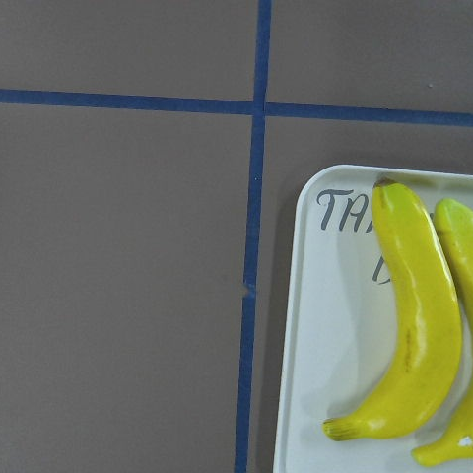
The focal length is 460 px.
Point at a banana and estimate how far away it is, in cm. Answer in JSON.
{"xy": [414, 386], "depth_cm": 32.4}
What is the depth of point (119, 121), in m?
0.34
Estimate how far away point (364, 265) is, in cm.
34.8
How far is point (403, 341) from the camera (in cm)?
33.2
